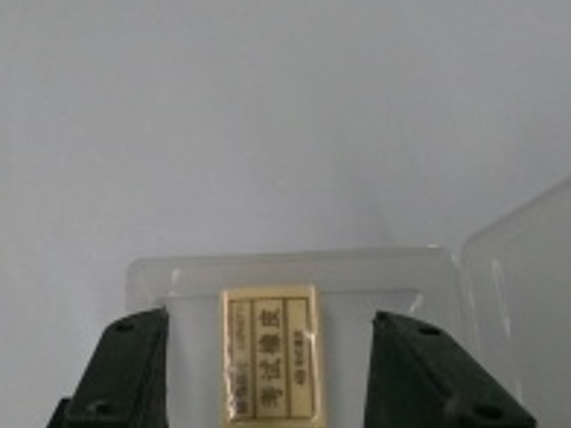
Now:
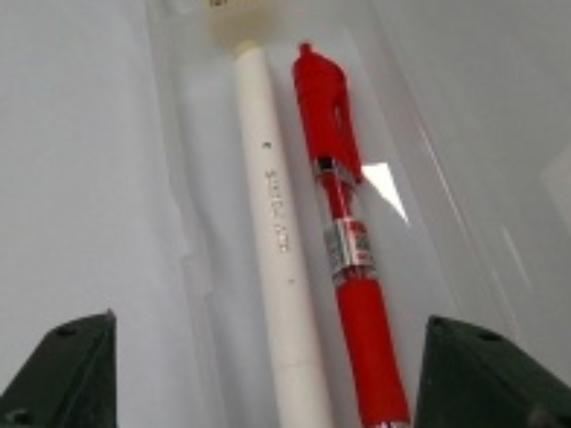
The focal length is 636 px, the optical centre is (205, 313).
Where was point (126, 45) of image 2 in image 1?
hidden
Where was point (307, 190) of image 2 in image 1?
out of view
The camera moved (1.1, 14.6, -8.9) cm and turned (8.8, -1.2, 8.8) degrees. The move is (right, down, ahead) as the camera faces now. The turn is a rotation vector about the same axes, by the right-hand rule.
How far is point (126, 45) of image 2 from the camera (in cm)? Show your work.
Same point in image 1: hidden, so can't triangulate
Estimated depth ≈ 23.9 cm
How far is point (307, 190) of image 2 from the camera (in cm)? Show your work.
Same point in image 1: out of view, so can't triangulate
Estimated depth ≈ 19.4 cm
